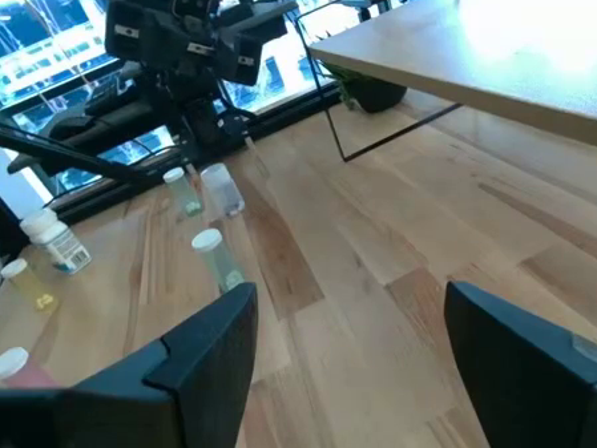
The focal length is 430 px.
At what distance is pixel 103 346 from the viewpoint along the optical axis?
1.366 ft

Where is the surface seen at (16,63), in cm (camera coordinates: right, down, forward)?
(-181.8, -104.0, 284.7)

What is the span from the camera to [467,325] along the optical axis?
0.300 feet

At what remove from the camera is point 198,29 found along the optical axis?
50.9cm

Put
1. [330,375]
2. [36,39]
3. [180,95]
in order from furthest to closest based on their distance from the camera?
[36,39] → [180,95] → [330,375]

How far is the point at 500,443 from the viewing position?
3.12 inches

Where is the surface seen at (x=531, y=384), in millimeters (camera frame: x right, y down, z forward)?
(39, 27, 69)

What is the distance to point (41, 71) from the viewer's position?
2908 millimetres

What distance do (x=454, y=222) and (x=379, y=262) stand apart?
7.8cm

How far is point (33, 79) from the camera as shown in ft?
9.53

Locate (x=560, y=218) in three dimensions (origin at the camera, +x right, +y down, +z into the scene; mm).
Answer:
(211, -4, 336)

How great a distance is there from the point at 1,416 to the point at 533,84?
9.11 inches

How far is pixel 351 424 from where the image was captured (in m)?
0.26

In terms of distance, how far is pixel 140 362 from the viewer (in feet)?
0.22

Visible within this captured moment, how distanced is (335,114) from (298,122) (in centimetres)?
7.0

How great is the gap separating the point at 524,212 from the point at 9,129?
0.70m

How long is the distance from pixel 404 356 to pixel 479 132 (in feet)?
1.06

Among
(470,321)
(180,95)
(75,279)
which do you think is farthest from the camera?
(180,95)

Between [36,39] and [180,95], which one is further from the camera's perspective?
[36,39]

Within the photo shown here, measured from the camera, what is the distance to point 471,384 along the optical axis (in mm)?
90

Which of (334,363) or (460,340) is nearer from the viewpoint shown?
(460,340)

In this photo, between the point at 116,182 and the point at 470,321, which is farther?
the point at 116,182

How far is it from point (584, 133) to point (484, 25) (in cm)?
18.9
